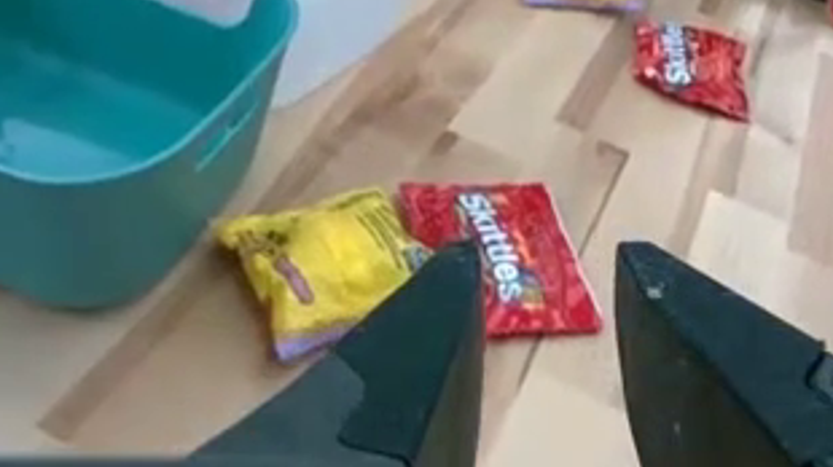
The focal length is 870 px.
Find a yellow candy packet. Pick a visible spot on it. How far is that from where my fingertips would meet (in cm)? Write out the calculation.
Where the fingertips would meet: pixel (553, 278), depth ≈ 11.0 cm
Yellow candy packet: pixel (331, 253), depth ≈ 33.0 cm
Ahead = object depth − fingertip depth = 33.0 − 11.0 = 22.0 cm
Right of the fingertips ≈ -6.3 cm
Down from the fingertips ≈ 2.9 cm
Straight-line distance = √(ahead² + right² + down²) = √(22.0² + (-6.3)² + 2.9²) = 23.1 cm
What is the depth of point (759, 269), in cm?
40.4
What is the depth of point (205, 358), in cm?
30.5
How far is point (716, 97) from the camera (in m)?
0.506
